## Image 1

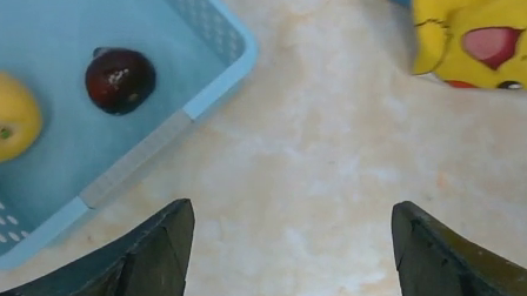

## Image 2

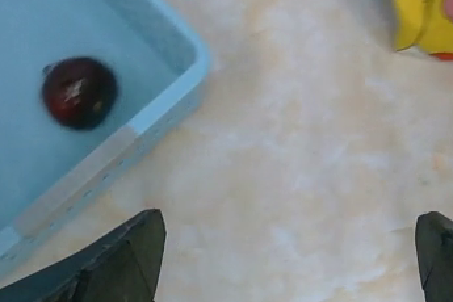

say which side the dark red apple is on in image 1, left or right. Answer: left
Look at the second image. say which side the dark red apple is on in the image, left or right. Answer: left
